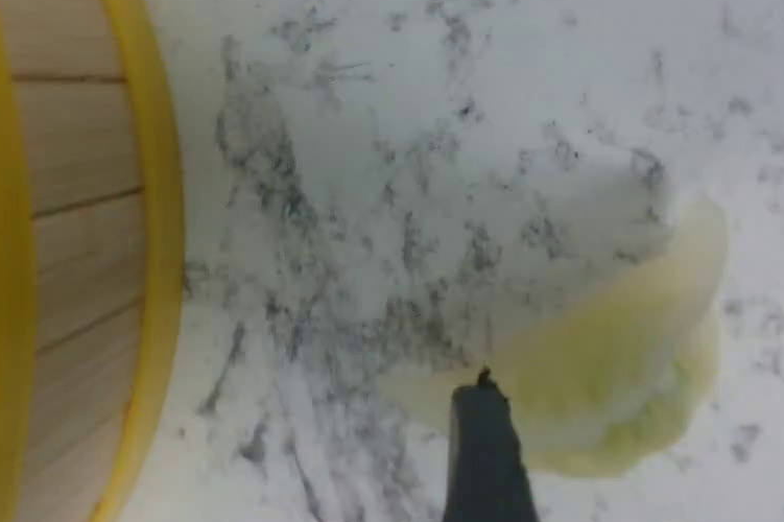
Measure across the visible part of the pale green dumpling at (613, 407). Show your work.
True span ≈ 2.6 cm
Edges: (561, 317), (642, 458)
Span in pixels = √((642 - 561)² + (458 - 317)²) = 163 px
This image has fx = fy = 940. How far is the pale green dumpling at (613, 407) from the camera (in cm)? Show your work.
Depth = focal length × true span / span in pixels = 940 × 2.6 / 163 = 15.0 cm
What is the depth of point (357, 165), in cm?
16.8
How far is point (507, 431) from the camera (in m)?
0.100
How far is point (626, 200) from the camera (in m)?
0.157
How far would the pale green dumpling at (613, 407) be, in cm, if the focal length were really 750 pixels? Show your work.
Depth = focal length × true span / span in pixels = 750 × 2.6 / 163 = 12.0 cm
